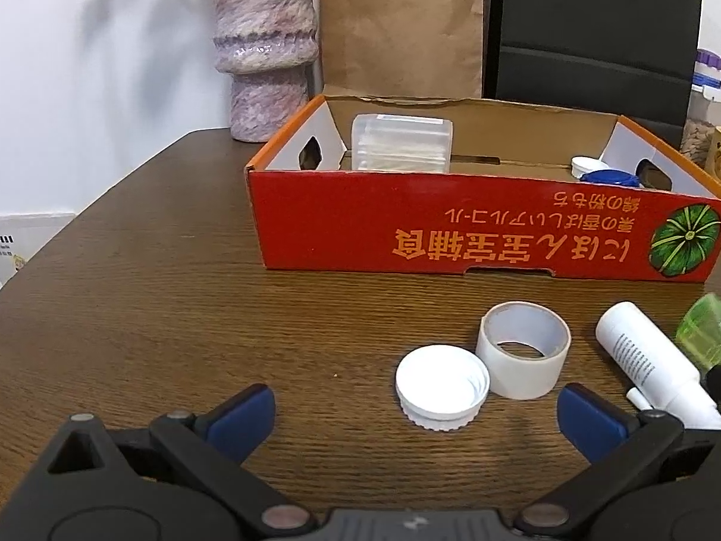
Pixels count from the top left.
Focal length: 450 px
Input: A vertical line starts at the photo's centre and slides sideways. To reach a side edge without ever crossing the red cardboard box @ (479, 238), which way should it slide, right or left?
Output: left
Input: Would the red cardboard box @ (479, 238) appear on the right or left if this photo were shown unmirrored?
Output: right
